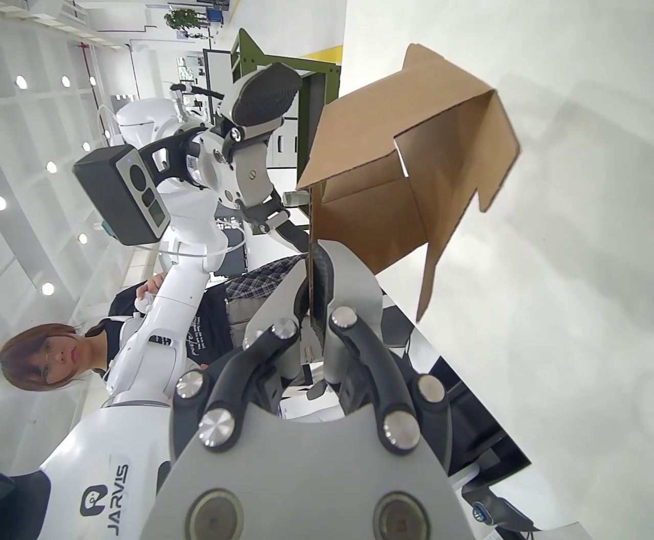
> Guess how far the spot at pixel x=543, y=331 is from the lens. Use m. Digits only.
0.259
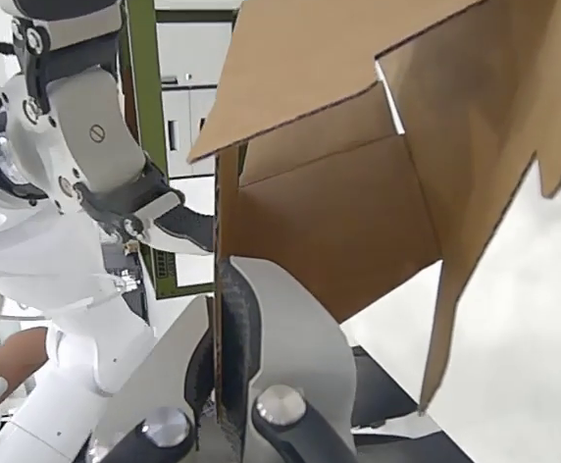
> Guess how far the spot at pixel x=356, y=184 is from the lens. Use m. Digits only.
0.185
